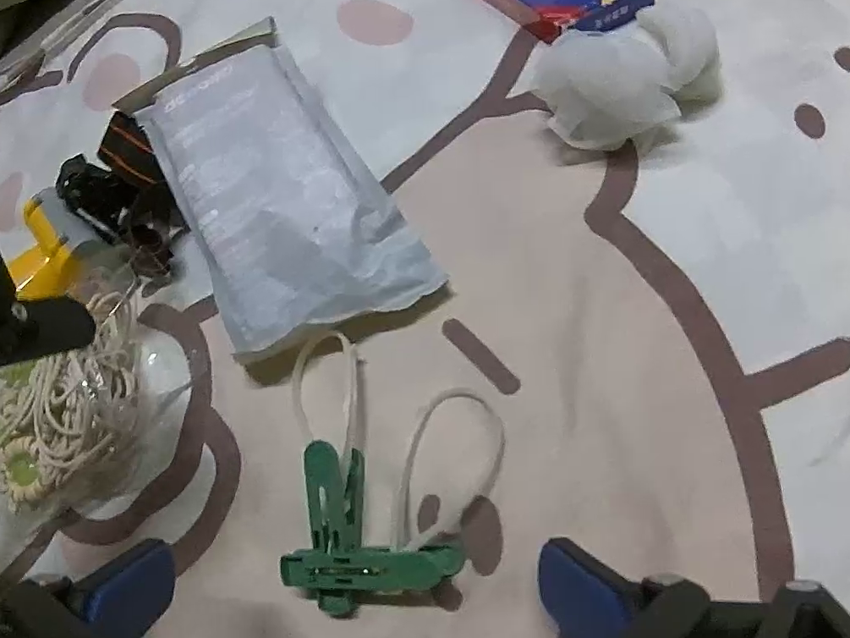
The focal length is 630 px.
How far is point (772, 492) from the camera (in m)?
0.151
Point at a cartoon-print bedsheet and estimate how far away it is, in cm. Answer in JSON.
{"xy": [745, 350], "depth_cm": 16.7}
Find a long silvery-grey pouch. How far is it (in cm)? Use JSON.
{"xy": [304, 239], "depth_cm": 21.7}
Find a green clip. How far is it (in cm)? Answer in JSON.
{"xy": [337, 569], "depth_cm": 18.0}
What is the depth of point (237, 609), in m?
0.202
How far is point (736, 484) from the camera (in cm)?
15.6
